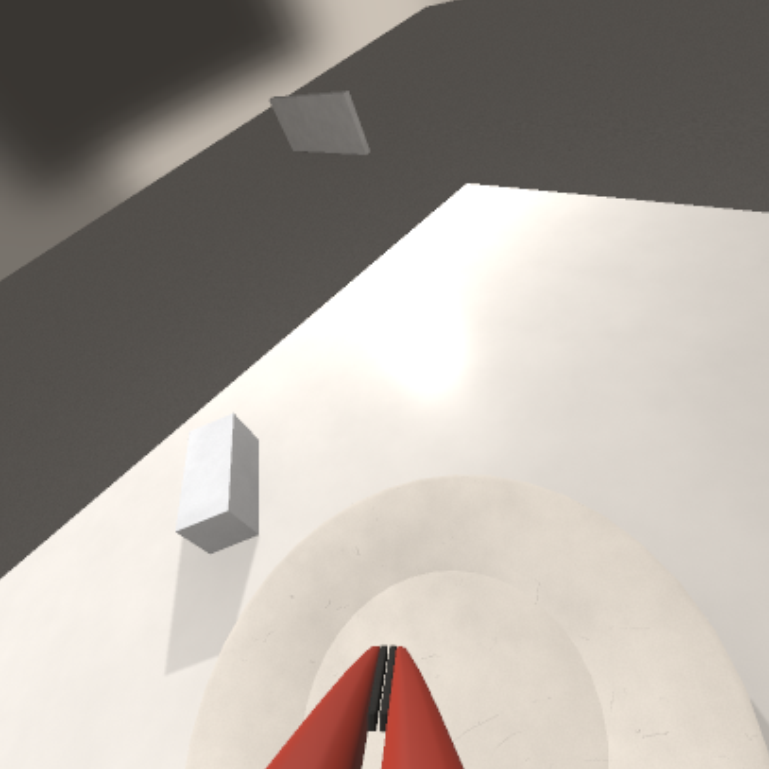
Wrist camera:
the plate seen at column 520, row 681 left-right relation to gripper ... Right.
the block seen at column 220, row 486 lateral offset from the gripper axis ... 13.3 cm left.
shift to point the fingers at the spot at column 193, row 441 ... 17.2 cm left, 5.2 cm up.
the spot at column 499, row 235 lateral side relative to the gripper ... Right.
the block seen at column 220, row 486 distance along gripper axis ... 18.2 cm.
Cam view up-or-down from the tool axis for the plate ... Down.
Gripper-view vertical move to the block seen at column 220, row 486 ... Up.
